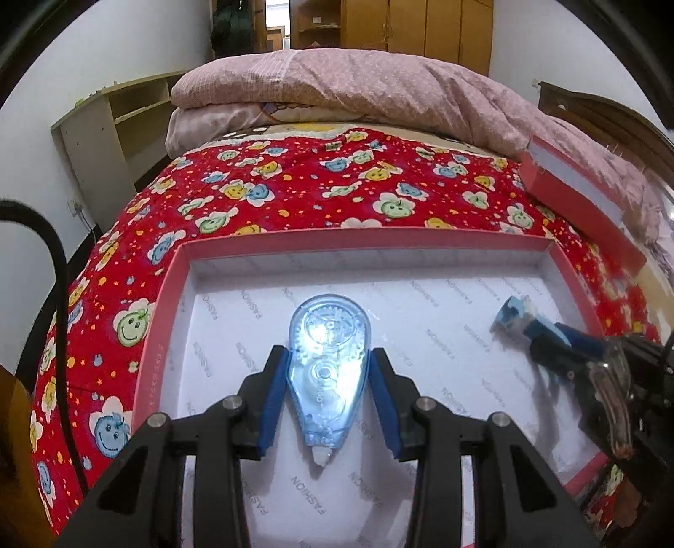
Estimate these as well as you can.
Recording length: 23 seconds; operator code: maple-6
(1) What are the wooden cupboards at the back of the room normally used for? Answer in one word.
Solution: Storage
(2) Is the surface at x=237, y=168 farther from the camera than the pink quilt at x=358, y=92, or is it the other way around? Reply in plain English.
Solution: The pink quilt at x=358, y=92 is deeper.
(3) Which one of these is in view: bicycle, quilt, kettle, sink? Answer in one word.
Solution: Quilt
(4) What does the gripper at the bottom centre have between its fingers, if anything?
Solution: It has a see-through blue, teardrop-shaped object with a pale tip between its fingers.
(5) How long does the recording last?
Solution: The recording lasts 23 seconds.
